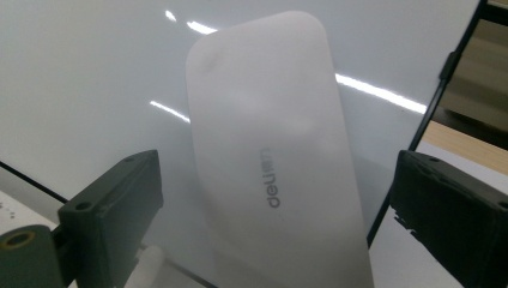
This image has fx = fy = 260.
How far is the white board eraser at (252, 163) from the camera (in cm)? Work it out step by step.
Physical size ≈ 7.0 cm
Endpoints: (199, 173), (347, 146)
Apparent size = √((347 − 199)² + (173 − 146)²) = 150 px
Depth = focal length × physical size ÷ apparent size = 260 × 7.0 ÷ 150 = 12.1 cm
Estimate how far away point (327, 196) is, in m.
0.114
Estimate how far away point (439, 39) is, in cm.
11.3
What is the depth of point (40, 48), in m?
0.158
